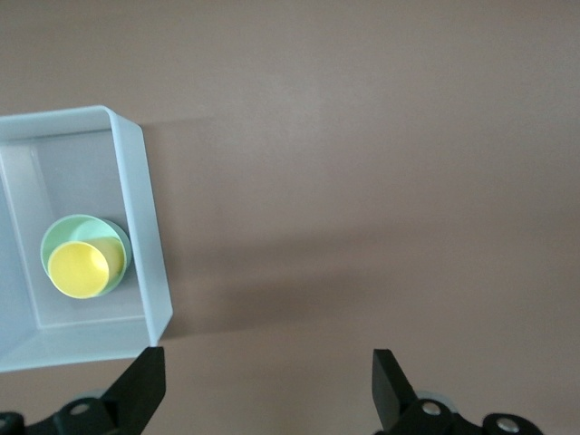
Is the spot at pixel [409, 246] less than 1000 mm out from the lens? Yes or no? Answer: yes
depth of the spot at pixel [170, 236] Answer: 543 mm
how far away is the spot at pixel [241, 372] from the camera in this shot Answer: 577 mm
Distance between the spot at pixel [409, 246] and the spot at pixel [241, 372] please Answer: 339 mm
i need the depth for the spot at pixel [435, 360] Answer: 576 mm
What's the straight distance from the spot at pixel [170, 236] over to the spot at pixel [189, 94]? Answer: 215 mm
Taking depth into account, what's the distance between the spot at pixel [505, 113] and the spot at pixel [157, 161]? Answer: 524 mm
